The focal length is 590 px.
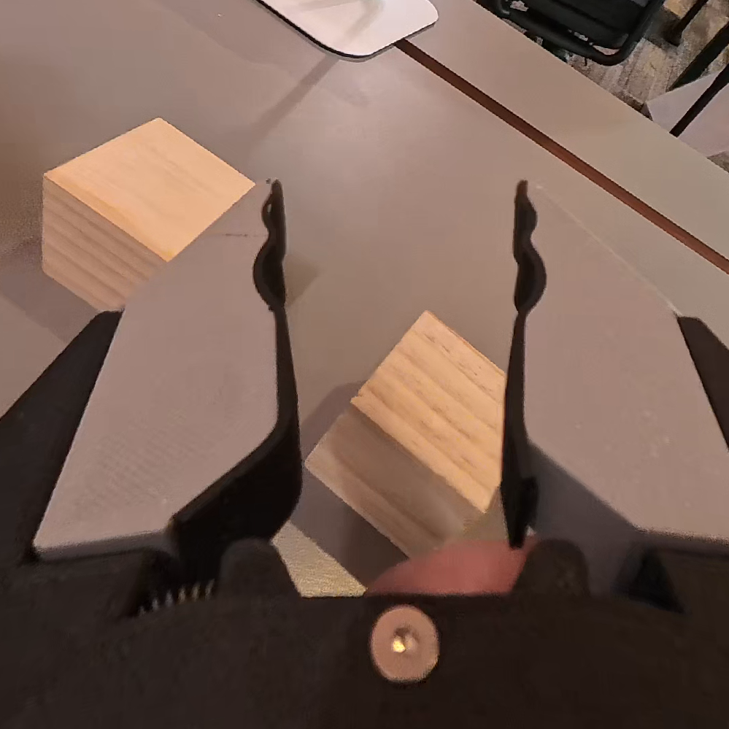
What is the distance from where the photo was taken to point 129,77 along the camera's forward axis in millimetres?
285

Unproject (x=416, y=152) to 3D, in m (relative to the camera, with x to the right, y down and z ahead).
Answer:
(0.032, -0.136, 0.343)

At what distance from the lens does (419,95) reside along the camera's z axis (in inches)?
14.95

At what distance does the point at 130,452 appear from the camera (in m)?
0.076

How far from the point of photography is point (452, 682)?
5.4 cm

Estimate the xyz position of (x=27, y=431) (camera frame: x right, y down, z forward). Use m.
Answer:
(-0.041, 0.006, 0.079)

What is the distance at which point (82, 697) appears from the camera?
0.055 metres

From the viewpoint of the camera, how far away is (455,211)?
0.329m

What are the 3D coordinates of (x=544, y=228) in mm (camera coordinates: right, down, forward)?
(35, -28, 108)

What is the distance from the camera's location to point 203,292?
97mm

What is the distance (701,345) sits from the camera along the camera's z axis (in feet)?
0.277

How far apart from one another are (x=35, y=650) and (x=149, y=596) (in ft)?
0.033

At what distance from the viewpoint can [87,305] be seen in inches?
8.69
